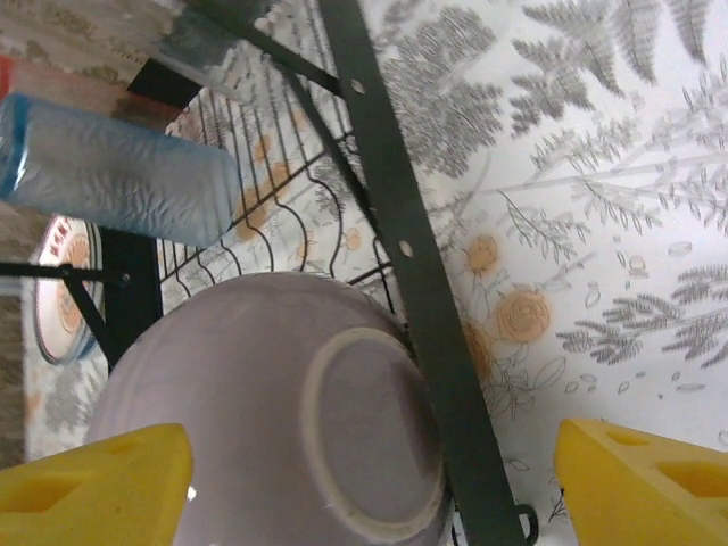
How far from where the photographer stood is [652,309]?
18.8 centimetres

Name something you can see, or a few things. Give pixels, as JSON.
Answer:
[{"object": "glass tumbler", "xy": [114, 171]}]

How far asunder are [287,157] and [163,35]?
12.7 cm

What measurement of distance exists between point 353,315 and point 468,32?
19.1cm

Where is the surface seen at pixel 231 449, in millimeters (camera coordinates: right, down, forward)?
(-39, 51, 127)

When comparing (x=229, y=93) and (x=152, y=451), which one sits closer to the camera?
(x=152, y=451)

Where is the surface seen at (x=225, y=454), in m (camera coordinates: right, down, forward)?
(-0.041, 0.052, 0.127)

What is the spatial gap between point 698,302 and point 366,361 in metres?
0.137

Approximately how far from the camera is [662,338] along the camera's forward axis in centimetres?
18.5

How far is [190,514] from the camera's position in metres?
0.121

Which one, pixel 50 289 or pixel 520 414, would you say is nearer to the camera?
pixel 520 414

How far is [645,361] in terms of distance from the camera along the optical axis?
18.8 centimetres

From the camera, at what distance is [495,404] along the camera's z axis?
8.94 inches

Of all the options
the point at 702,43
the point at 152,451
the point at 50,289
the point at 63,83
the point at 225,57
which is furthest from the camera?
the point at 50,289

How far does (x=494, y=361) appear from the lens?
9.05 inches

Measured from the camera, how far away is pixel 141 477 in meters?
0.075

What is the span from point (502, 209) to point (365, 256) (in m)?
0.094

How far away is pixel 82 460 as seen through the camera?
7.4cm
